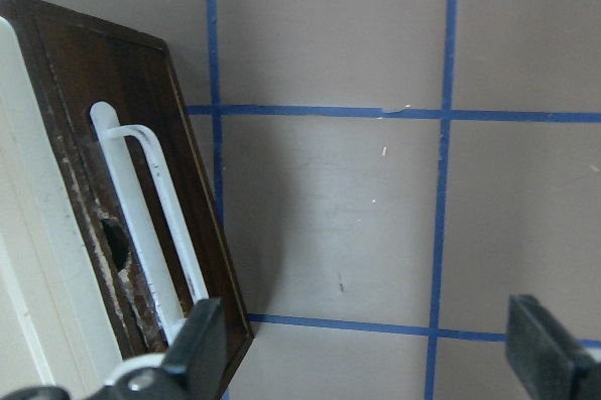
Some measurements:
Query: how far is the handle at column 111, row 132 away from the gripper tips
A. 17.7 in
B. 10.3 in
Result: B.
